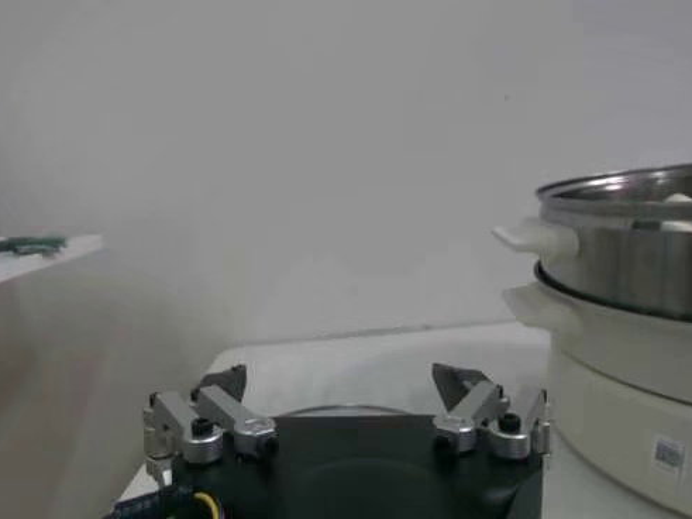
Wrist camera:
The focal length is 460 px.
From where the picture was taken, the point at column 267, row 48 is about 0.643 m away.
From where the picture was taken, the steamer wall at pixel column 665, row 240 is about 0.290 m away.
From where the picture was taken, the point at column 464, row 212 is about 0.690 m away.
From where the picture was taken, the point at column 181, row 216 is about 0.695 m away.
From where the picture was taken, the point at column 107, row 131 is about 0.668 m away.
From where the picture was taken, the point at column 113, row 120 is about 0.665 m away.
